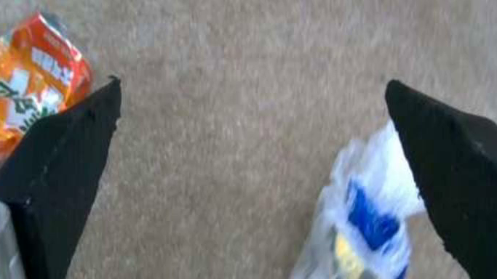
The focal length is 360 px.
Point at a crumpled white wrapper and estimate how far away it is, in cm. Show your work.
Pixel: (354, 243)
Opposite edges: (313, 215), (410, 251)
Span in pixels = sqrt((410 - 313)^2 + (251 - 215)^2) = 103 px
Actual span ≈ 7.4 cm
Depth = focal length * actual span / span in pixels = 360 * 7.4 / 103 = 25.9 cm
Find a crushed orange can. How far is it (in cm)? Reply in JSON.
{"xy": [16, 84], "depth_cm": 29.5}
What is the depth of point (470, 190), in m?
0.088
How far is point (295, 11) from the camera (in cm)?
42.9
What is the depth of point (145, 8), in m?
0.395
